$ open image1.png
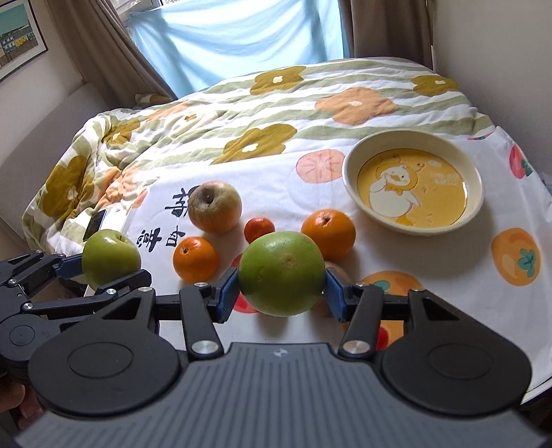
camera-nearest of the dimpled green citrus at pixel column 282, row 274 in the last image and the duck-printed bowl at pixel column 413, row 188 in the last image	the dimpled green citrus
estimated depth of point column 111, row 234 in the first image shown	16.9cm
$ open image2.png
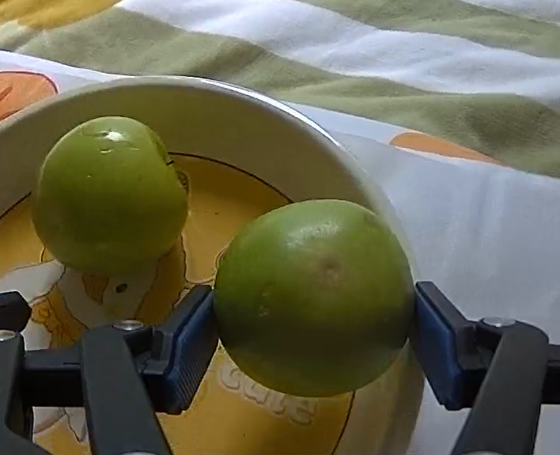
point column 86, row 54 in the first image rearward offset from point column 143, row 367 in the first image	106.0cm
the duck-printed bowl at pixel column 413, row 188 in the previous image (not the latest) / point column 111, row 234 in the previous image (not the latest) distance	35.0cm
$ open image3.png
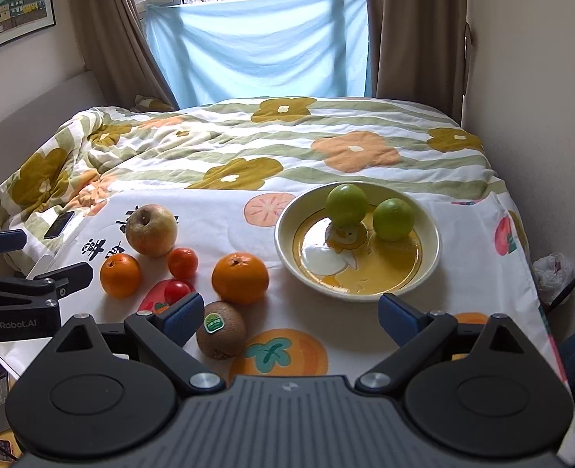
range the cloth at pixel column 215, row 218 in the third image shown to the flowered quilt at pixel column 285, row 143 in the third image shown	60.9cm
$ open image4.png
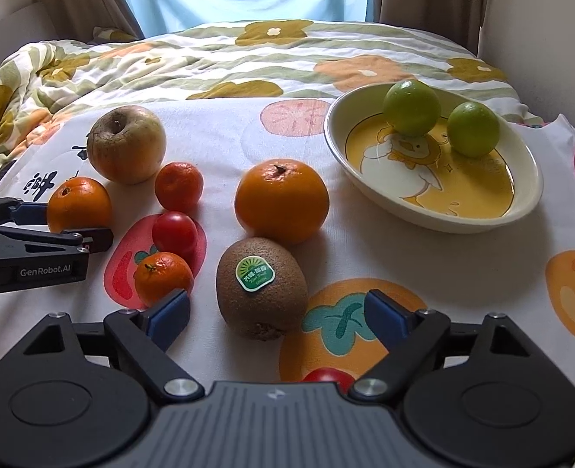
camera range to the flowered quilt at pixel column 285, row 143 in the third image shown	95.6cm
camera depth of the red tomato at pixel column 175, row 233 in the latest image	20.4cm
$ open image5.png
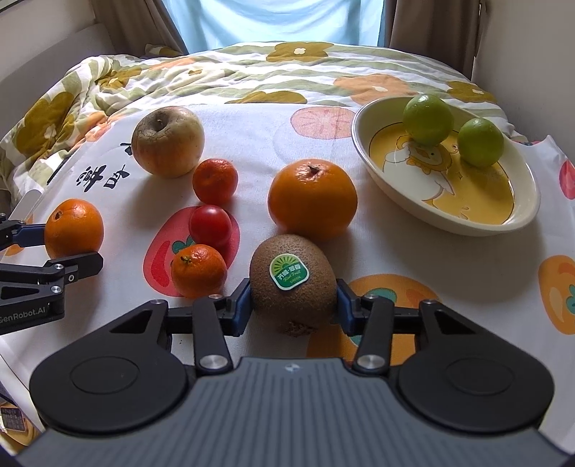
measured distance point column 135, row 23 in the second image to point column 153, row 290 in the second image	40.4cm
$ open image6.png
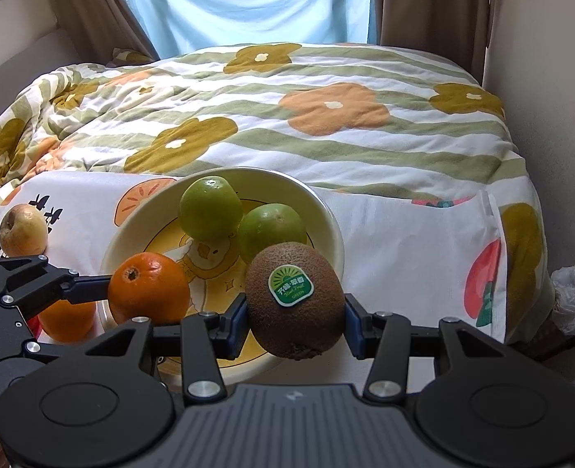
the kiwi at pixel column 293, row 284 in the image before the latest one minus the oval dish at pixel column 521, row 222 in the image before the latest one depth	-2.8cm
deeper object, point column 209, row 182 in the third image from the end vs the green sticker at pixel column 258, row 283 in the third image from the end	point column 209, row 182 in the third image from the end
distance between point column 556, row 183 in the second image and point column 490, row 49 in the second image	31.7cm
